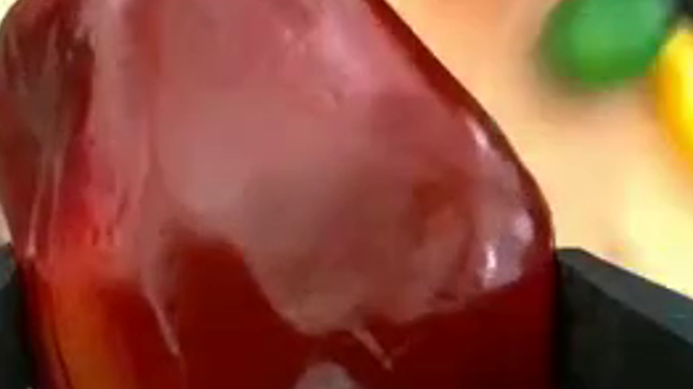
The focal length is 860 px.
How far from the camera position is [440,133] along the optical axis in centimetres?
9.3

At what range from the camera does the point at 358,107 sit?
0.295ft

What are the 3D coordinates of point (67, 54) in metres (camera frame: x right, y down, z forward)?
(-0.030, -0.015, 0.087)

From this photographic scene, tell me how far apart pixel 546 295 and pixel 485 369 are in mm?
12

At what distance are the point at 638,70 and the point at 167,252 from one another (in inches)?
19.81

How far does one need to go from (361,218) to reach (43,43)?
0.040 metres

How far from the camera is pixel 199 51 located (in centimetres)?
8.7

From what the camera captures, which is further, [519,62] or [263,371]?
[519,62]

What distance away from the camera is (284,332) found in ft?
0.274

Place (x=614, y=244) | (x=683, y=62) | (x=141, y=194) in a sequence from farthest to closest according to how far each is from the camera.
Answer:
1. (x=683, y=62)
2. (x=614, y=244)
3. (x=141, y=194)

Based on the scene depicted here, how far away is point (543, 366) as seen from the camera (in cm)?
10.1

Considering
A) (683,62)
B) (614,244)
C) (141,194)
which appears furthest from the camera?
(683,62)

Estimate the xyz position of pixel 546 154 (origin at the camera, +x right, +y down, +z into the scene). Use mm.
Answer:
(116, -25, 535)

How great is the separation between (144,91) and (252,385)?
0.101ft

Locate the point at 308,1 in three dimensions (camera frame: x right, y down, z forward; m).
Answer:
(-0.004, -0.021, 0.093)

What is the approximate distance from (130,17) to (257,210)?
0.96 inches

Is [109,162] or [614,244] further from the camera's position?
[614,244]

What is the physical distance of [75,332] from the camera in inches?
3.32

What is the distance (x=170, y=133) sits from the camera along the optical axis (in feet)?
0.274

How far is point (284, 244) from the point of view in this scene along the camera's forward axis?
84 millimetres

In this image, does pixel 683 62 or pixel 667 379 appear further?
pixel 683 62

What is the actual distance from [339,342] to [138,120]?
0.029 m

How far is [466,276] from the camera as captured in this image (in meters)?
0.092
